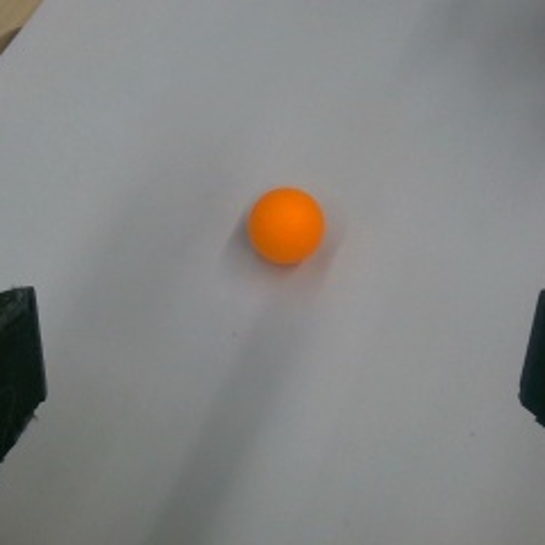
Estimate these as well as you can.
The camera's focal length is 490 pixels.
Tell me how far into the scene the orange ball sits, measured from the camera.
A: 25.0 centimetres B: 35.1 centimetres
A
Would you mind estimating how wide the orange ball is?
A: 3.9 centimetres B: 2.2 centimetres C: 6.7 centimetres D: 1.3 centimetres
A
